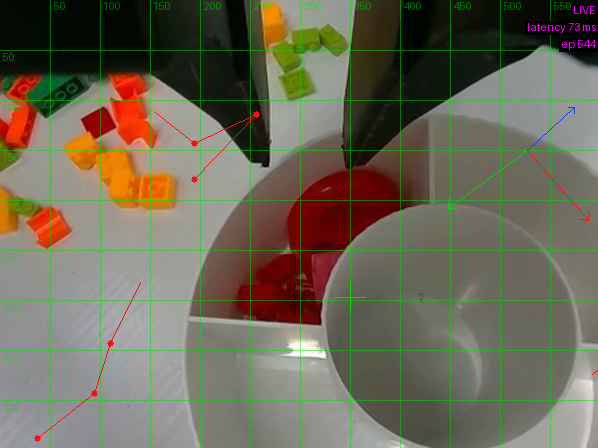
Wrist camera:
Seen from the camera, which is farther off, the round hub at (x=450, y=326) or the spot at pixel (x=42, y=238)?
The spot at pixel (x=42, y=238), by depth.
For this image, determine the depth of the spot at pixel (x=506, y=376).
Roughly 0.169m.
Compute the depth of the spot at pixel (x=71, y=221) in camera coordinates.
About 0.280m.
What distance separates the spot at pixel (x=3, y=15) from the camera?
About 0.031m from the camera.
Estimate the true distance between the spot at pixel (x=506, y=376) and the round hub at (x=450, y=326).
Roughly 0.049m.
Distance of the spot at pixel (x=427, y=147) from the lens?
The camera is 0.174m from the spot at pixel (x=427, y=147).
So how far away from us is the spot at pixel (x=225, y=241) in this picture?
Estimated at 0.175m.
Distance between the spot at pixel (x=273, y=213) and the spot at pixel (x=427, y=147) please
It comes to 0.061m.
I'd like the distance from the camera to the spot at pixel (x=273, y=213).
The depth is 0.198m.
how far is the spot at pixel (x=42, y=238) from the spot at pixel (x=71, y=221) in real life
0.017m or so.
